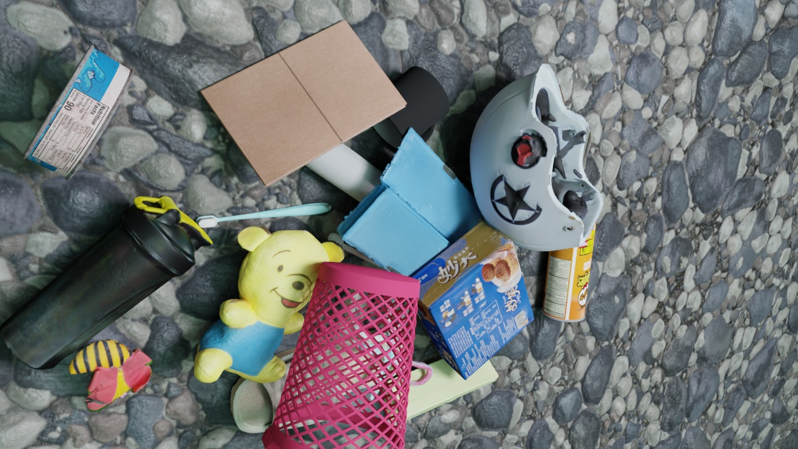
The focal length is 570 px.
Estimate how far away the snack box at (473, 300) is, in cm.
86.2
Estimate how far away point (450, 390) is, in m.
0.899
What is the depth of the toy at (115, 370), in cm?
67.0
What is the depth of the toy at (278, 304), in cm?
73.6
